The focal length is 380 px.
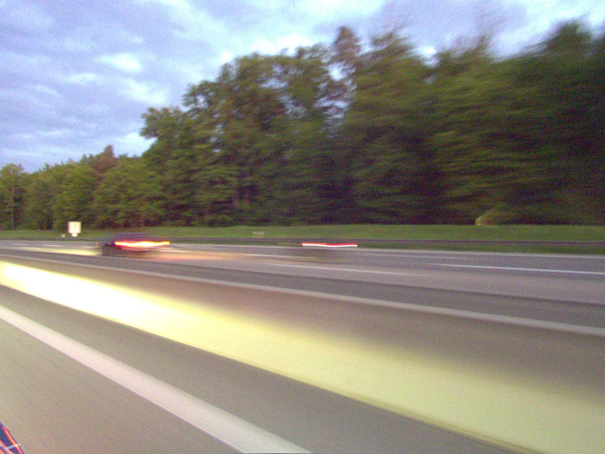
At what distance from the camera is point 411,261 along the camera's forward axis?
1712cm

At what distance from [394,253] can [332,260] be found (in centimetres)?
602

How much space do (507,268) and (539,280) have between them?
3376 mm

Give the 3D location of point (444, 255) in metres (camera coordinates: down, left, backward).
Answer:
(1.49, -7.48, -20.39)

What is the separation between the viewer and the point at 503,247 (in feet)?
83.2

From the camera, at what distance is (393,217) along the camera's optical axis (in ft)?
132

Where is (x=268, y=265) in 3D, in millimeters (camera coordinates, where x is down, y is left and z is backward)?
(1587, 1488, -16178)

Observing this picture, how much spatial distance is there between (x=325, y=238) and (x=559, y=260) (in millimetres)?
21313

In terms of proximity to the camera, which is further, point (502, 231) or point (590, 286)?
point (502, 231)

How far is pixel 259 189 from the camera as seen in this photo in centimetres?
7045

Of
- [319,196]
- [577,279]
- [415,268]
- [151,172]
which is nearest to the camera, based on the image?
[577,279]

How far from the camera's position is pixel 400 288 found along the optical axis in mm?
9605

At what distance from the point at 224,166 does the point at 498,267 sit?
5505 centimetres

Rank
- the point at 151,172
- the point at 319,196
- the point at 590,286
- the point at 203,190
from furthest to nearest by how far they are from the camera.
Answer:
the point at 151,172
the point at 203,190
the point at 319,196
the point at 590,286

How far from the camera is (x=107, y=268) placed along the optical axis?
29.3 feet

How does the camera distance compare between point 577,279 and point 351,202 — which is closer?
point 577,279

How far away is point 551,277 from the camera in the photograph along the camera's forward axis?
1164cm

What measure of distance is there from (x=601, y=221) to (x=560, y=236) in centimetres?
543

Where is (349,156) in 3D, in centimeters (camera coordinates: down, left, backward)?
(-859, -584, -4764)

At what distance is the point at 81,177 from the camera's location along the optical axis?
246 ft

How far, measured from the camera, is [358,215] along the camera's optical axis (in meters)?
45.6

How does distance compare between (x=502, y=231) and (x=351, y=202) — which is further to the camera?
(x=351, y=202)

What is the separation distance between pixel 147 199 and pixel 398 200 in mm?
45782
